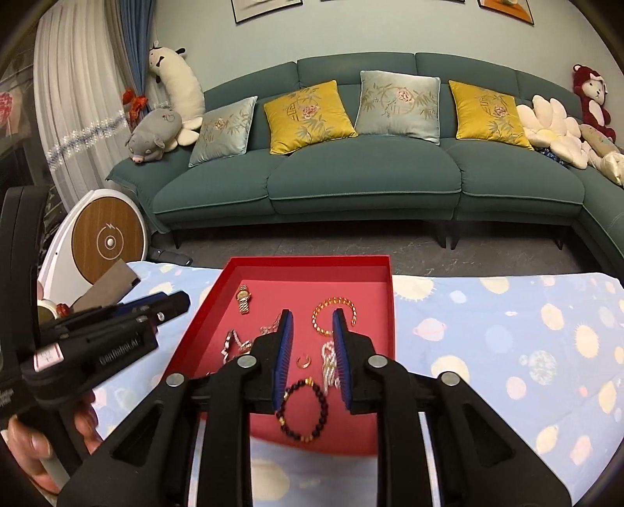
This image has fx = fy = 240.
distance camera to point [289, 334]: 10.6 cm
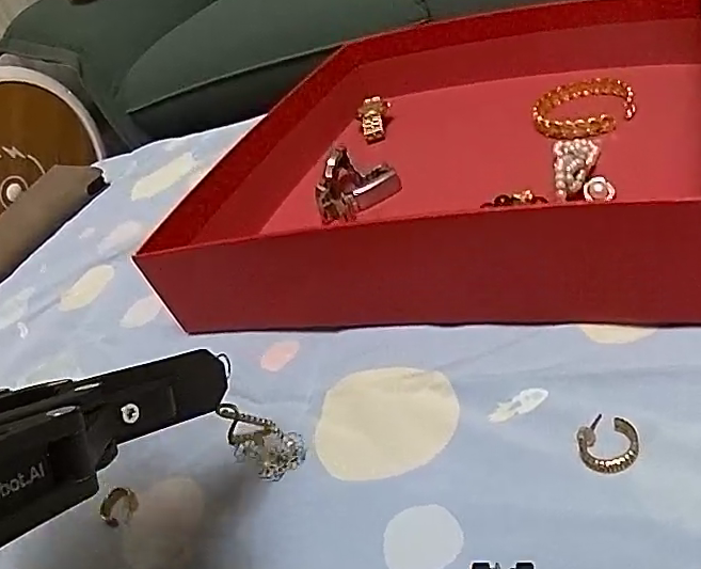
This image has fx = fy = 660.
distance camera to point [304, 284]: 25.8 cm
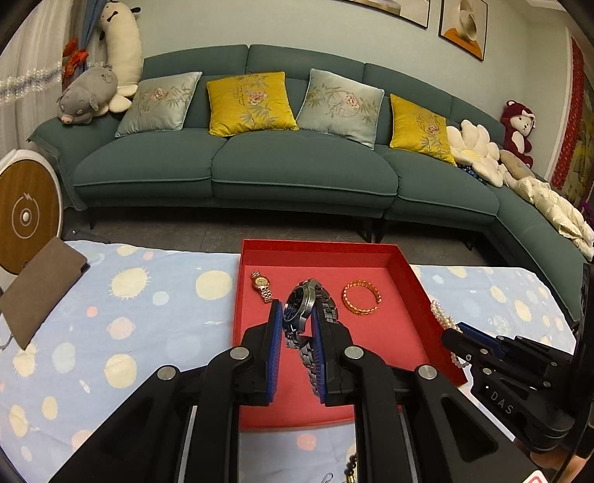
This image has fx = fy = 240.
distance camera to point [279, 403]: 20.1 cm
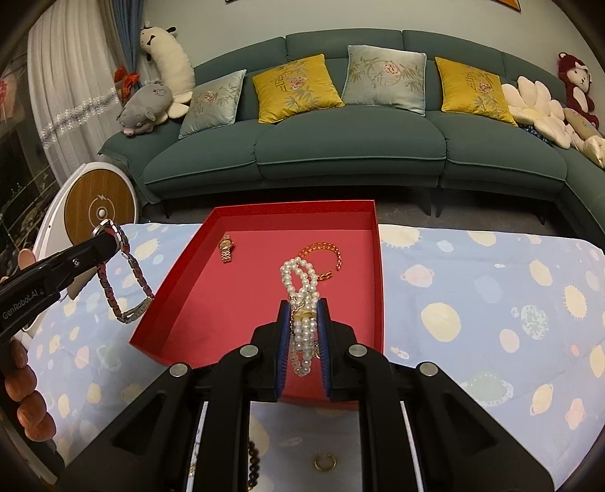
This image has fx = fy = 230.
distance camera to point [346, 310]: 23.5 cm
